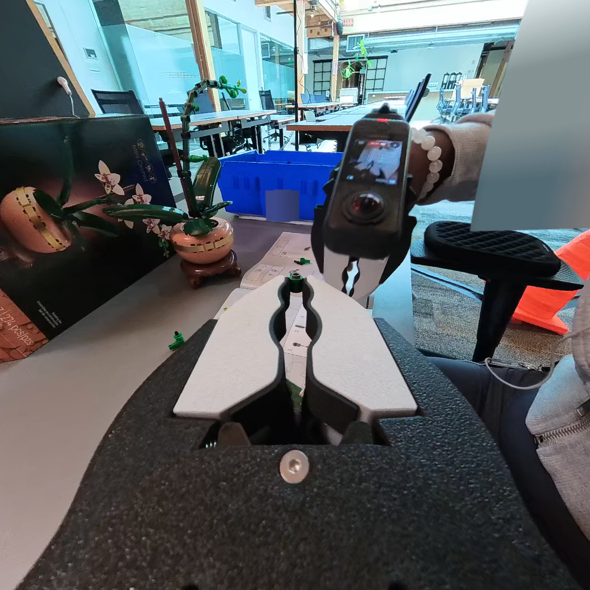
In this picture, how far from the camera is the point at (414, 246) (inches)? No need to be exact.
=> about 17 in
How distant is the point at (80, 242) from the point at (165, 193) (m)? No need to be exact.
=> about 0.14 m
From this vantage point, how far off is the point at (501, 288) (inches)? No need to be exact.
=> about 16 in
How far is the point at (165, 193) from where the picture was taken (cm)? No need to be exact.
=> about 37 cm
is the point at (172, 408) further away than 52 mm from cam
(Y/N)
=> Y
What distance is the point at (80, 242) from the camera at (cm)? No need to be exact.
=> about 28 cm
